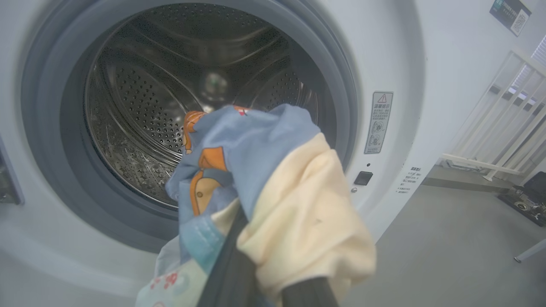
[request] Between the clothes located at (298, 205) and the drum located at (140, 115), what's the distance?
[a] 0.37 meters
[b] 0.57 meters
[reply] [b] 0.57 meters
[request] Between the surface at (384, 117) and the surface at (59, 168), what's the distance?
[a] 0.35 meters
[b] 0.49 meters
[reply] [a] 0.35 meters
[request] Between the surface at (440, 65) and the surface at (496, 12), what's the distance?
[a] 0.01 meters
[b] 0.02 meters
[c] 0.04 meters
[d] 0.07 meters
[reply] [d] 0.07 meters
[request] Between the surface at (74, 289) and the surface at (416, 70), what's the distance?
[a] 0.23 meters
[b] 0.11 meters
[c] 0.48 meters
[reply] [c] 0.48 meters
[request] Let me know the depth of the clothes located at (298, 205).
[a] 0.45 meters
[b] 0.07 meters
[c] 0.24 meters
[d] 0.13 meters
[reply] [b] 0.07 meters
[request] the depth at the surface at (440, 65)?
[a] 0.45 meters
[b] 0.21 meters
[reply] [b] 0.21 meters
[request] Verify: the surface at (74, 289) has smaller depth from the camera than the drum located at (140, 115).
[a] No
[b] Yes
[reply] [b] Yes
